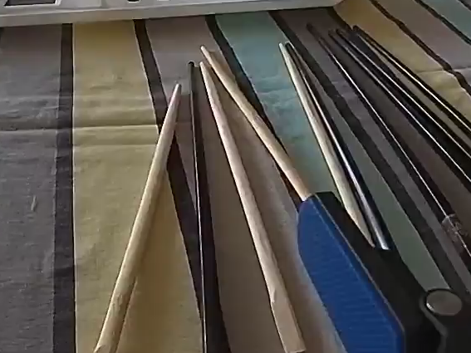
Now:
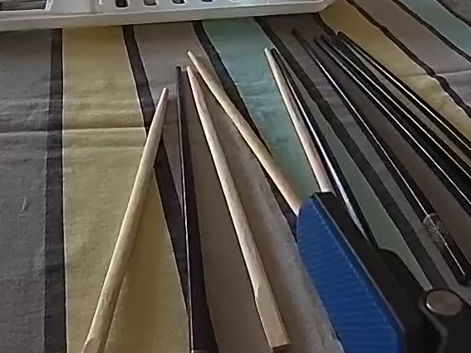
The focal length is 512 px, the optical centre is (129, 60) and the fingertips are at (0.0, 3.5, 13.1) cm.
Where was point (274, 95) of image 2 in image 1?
[289, 90]
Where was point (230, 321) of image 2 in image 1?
[244, 326]
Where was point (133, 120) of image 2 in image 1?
[145, 118]
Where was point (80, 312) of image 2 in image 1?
[89, 317]
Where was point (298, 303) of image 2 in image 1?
[313, 308]
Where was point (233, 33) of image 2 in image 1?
[246, 28]
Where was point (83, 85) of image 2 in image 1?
[94, 82]
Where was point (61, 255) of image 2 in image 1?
[71, 257]
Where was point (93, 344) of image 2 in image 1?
[103, 351]
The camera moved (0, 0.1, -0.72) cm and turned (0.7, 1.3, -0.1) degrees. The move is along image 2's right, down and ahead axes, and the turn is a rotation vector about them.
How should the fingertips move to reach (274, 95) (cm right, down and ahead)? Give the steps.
Same point in image 1: (289, 90)
Lens distortion: small
With the camera's turn undone = (289, 90) rotated by (-0.7, -1.3, 0.1) degrees = (276, 96)
Disparity in x = 276 - 274 = 2 px, too small to triangulate
Depth by eye ≈ 30.0 cm
Right of the camera ≈ 8.8 cm
Down from the camera ≈ 2.1 cm
From the fingertips = (right, down, depth) - fingertips = (8.8, 2.1, 30.0) - (0.0, 3.5, 13.1) = (8.8, -1.4, 16.9) cm
Between the fingers? no
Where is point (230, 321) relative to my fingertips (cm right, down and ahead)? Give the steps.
Same point in image 1: (244, 326)
Lens distortion: too large to triangulate
Depth by eye ≈ 16.7 cm
Right of the camera ≈ 3.7 cm
Down from the camera ≈ 9.5 cm
From the fingertips = (right, down, depth) - fingertips = (3.7, 9.5, 16.7) - (0.0, 3.5, 13.1) = (3.7, 6.0, 3.6) cm
Between the fingers? no
